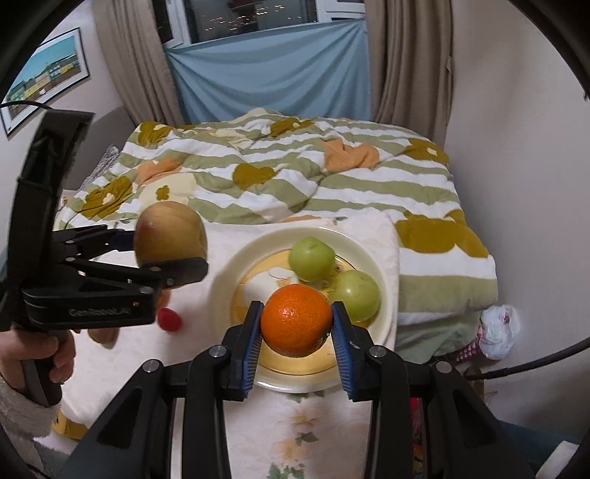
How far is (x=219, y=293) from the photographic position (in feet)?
0.81

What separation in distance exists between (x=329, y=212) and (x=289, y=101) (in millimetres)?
1068

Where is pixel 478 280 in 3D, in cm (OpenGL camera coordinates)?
(36.3, -5.6, -33.9)

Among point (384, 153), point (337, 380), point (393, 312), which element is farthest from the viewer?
point (384, 153)

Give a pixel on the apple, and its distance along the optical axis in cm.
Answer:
(170, 240), 14.1 cm

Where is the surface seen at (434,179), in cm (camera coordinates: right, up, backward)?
(47.1, 24.8, -63.7)

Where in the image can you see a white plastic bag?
[497,329]

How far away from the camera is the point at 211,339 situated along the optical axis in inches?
9.56

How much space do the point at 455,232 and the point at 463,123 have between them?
74.7cm

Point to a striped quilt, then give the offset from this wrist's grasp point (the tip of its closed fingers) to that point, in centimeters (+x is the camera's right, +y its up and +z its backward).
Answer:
(295, 172), offset (-0.3, 27.6, -52.8)

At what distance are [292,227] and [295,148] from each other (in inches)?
26.30

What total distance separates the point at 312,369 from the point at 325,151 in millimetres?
711

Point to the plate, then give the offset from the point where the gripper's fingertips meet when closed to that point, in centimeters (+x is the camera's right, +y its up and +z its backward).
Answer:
(229, 279), offset (-8.1, 0.3, -13.5)

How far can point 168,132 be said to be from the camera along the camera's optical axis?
88.3 cm

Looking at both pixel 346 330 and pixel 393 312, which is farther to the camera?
pixel 393 312

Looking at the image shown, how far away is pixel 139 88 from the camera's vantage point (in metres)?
0.95

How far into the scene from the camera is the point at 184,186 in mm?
741

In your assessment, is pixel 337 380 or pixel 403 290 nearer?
pixel 337 380

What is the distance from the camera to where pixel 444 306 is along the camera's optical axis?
0.37 m

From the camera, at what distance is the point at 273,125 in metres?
1.00

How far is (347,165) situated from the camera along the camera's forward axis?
73.8 cm
